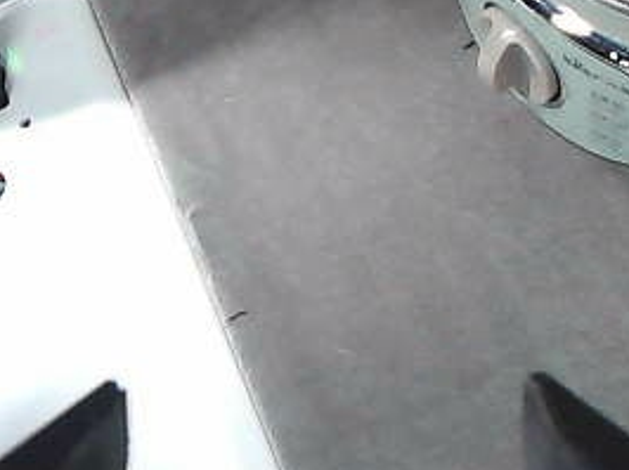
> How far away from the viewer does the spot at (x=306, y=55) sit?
497 millimeters
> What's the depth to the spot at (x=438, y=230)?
444 millimeters
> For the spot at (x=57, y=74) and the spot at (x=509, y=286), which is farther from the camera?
The spot at (x=57, y=74)
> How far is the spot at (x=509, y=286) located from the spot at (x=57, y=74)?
256 millimeters
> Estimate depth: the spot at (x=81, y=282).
486 millimeters
